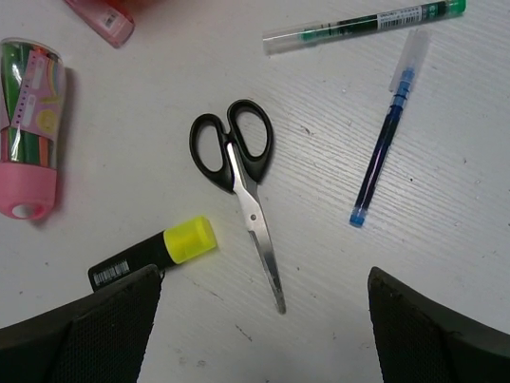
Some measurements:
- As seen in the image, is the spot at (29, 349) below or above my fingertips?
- below
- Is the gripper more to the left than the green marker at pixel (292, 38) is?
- yes
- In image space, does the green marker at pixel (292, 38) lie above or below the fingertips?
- above
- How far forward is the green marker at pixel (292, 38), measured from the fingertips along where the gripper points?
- around 20.7cm
